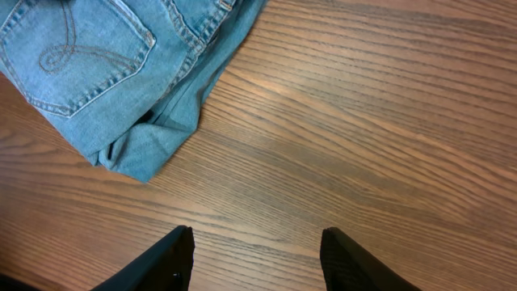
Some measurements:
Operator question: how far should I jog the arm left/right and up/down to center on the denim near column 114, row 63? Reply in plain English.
Move 15.9cm left and 3.3cm up.

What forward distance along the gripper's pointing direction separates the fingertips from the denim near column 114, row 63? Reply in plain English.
22.7cm.

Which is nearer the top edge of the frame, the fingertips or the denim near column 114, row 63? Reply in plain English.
The denim near column 114, row 63 is closer to the top edge than the fingertips.

